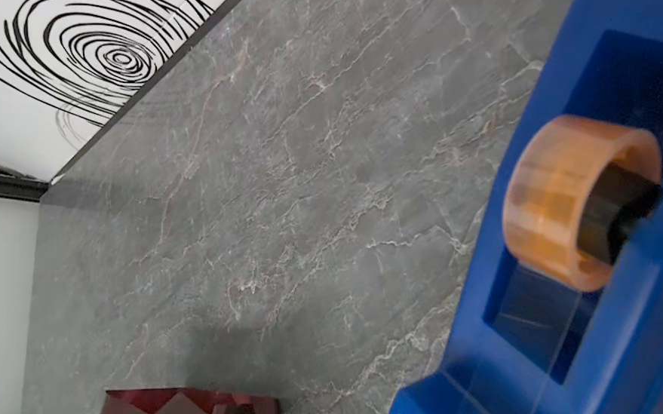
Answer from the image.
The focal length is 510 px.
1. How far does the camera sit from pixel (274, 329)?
The camera is 33.2 cm from pixel (274, 329).
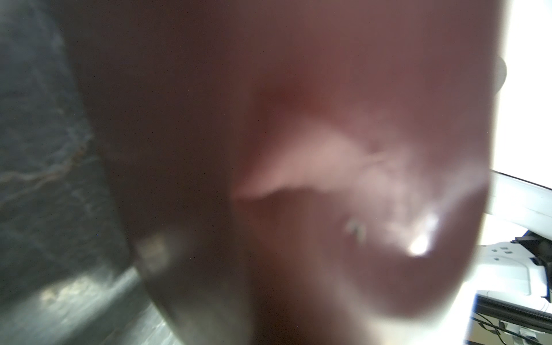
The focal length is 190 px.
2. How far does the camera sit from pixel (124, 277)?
The camera is 7.0 cm from pixel (124, 277).
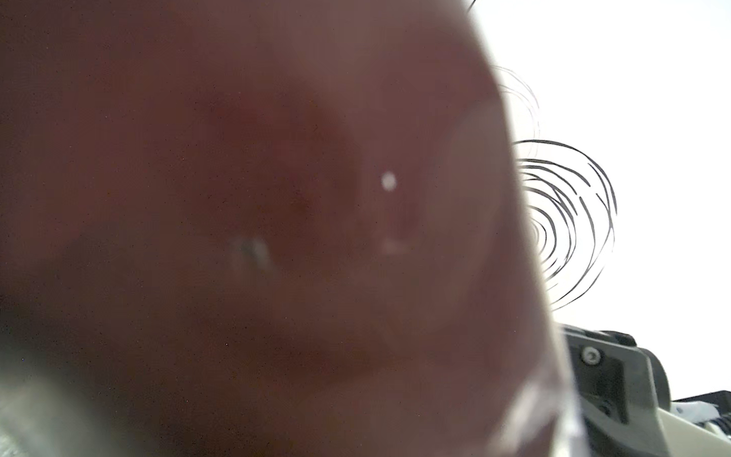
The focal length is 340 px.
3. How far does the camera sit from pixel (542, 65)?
The camera is 57.9 cm from pixel (542, 65).
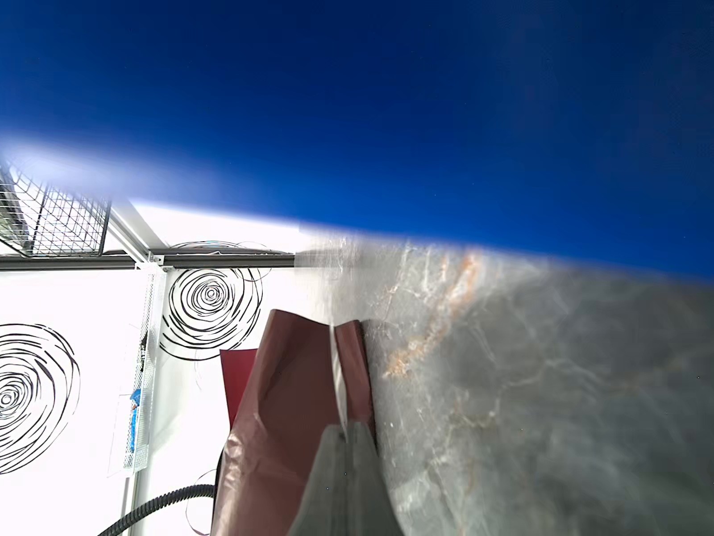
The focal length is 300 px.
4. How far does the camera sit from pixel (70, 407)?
The camera is 69.2 cm from pixel (70, 407).
